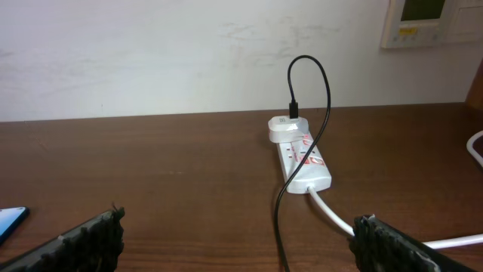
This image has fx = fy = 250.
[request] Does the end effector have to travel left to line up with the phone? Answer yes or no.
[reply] Yes.
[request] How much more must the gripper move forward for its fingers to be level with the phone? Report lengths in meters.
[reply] About 0.19 metres along the axis.
